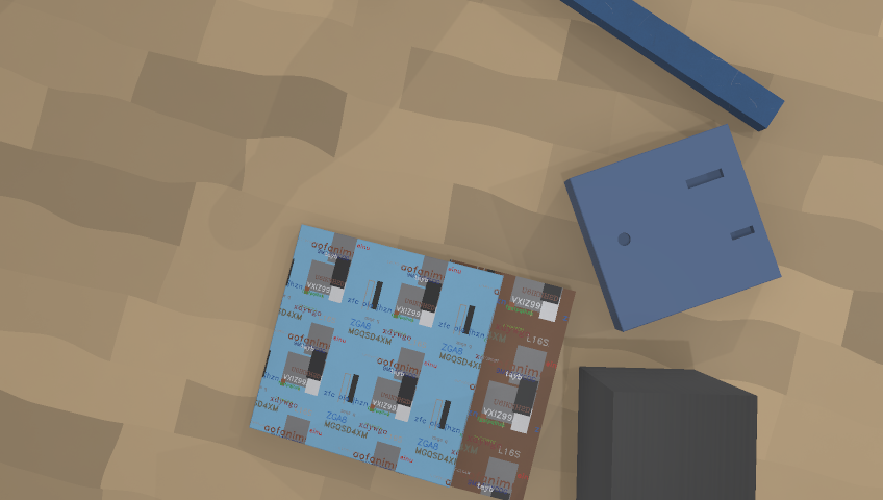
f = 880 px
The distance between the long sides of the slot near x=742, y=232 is 0.5 cm.
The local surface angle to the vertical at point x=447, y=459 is 80 deg.
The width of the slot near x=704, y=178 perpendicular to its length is 0.5 cm.
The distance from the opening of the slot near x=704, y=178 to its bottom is 0.5 cm.
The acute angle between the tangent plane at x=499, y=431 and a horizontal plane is 0 deg.
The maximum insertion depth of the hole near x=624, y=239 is 0.4 cm.
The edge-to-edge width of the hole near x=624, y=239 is 0.8 cm.
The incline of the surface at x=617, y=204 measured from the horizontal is 0 deg.
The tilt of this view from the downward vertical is 1 deg.
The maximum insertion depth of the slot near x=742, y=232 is 0.6 cm.
